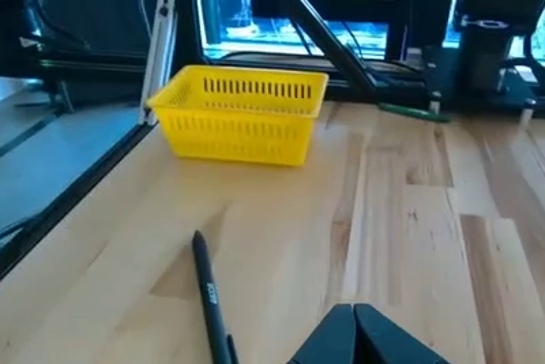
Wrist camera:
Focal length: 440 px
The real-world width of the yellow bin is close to 14.5 centimeters.
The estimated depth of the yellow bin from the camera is 38.4 centimeters.
